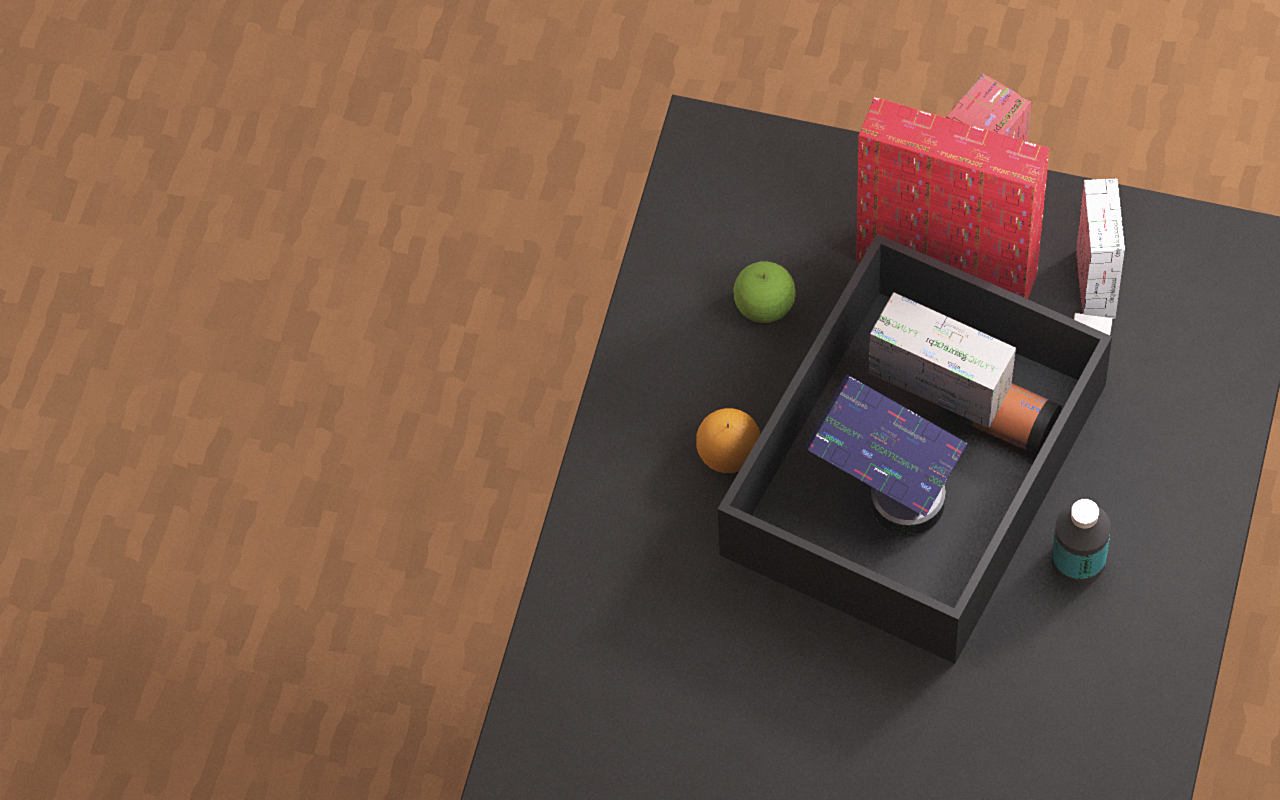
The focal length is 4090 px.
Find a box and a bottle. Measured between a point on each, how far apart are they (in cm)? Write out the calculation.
Box: pixel (952, 193), depth ≈ 465.3 cm
Bottle: pixel (1081, 542), depth ≈ 458.1 cm
Gap across the image ≈ 41.8 cm
Depth gap = 465.3 - 458.1 = 7.2 cm
Total distance = √(gap across the image² + depth gap²) = √(41.8² + 7.2²) = 42.4 cm
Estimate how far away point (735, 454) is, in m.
4.693
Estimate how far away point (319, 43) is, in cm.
597.2
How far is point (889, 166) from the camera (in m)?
4.652
